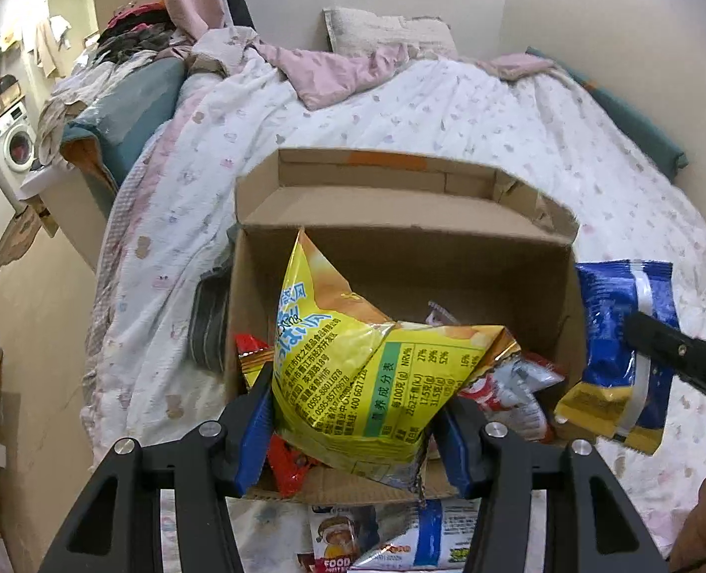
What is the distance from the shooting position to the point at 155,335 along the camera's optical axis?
0.282m

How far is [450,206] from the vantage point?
29.0cm

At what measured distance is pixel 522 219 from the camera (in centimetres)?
27.6

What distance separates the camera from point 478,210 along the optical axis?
287 mm

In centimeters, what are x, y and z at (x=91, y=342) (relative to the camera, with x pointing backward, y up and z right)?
(-30.1, -7.5, -35.7)

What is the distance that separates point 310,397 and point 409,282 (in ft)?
0.755

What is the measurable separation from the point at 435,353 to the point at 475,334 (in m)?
0.014

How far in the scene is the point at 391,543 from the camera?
14.8 centimetres

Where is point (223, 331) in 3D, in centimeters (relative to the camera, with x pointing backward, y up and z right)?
(-26.4, -4.1, -12.0)

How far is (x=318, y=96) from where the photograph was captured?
0.603 m

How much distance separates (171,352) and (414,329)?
0.938 ft

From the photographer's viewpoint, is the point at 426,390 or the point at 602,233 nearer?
the point at 426,390

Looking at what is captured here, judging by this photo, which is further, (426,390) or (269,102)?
(269,102)

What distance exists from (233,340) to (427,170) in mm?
304

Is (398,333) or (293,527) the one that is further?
(293,527)

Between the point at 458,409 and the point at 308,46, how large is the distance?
5.065ft

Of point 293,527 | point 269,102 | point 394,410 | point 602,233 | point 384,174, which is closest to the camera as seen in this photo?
point 394,410

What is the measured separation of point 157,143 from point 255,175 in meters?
0.249

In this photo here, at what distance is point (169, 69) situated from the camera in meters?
0.451

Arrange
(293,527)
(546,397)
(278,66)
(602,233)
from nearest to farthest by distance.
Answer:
(293,527) < (546,397) < (602,233) < (278,66)

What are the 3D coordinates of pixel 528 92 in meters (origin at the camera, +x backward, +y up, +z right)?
(-0.770, 0.672, 0.602)

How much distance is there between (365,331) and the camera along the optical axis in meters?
0.085

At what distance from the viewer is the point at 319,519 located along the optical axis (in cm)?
18.7
